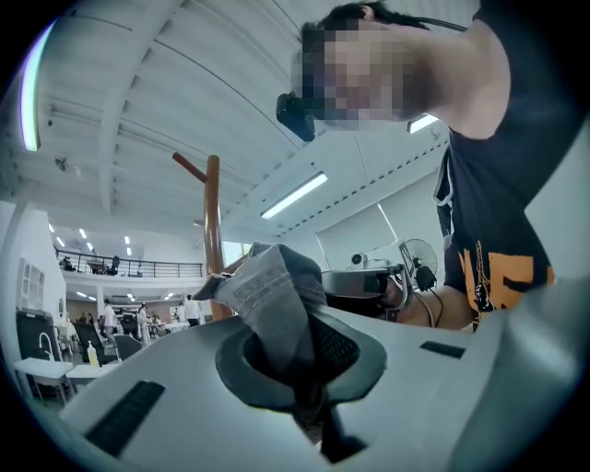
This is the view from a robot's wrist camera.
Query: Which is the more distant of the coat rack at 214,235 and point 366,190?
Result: Point 366,190
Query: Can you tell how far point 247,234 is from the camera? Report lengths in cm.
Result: 336.2 centimetres
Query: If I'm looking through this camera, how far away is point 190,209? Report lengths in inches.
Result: 81.5 inches
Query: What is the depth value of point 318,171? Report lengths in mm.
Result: 2247 millimetres
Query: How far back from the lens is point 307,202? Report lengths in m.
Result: 3.088 metres
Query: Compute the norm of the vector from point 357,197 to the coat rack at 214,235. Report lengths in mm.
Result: 3617 millimetres
